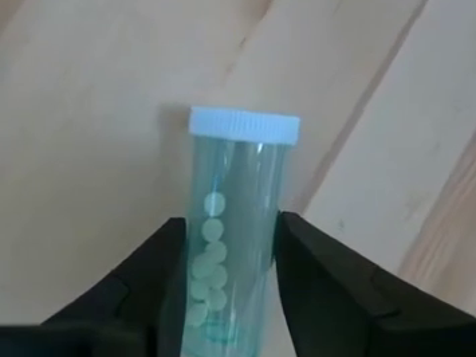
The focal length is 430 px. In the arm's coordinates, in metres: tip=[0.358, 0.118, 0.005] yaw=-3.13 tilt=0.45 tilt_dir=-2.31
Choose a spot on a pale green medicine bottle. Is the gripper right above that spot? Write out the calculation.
Pale green medicine bottle: at (232, 207)
Spot straight below the gripper: (229, 232)
Offset right in the image: about 0.000 m
Offset up in the image: about 0.007 m
Image right, in the arm's axes = (cos(yaw), sin(yaw)) = (cos(-3.13), sin(-3.13)) = (-1.000, -0.012)
Image up, in the arm's axes = (-sin(yaw), cos(yaw)) = (0.012, -1.000)
Move = offset right * image right + offset up * image up = 0.000 * (-1.000, -0.012) + 0.007 * (0.012, -1.000) = (0.000, -0.007) m
Target = tip + move = (0.358, 0.118) + (0.000, -0.007) = (0.358, 0.111) m
Distance to move = sqrt(0.000^2 + (-0.007)^2) = 0.007 m
Lined up (within 0.02 m)? 0.007 < 0.02, so yes
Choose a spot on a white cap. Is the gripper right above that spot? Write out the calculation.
White cap: at (243, 125)
Spot straight below the gripper: (229, 232)
Offset right in the image: about 0.000 m
Offset up in the image: about 0.027 m
Image right, in the arm's axes = (cos(yaw), sin(yaw)) = (cos(-3.13), sin(-3.13)) = (-1.000, -0.012)
Image up, in the arm's axes = (-sin(yaw), cos(yaw)) = (0.012, -1.000)
Move = offset right * image right + offset up * image up = 0.000 * (-1.000, -0.012) + 0.027 * (0.012, -1.000) = (0.000, -0.027) m
Target = tip + move = (0.358, 0.118) + (0.000, -0.027) = (0.358, 0.091) m
Distance to move = sqrt(0.000^2 + (-0.027)^2) = 0.027 m
Lined up (within 0.02 m)? 0.027 >= 0.02, so no
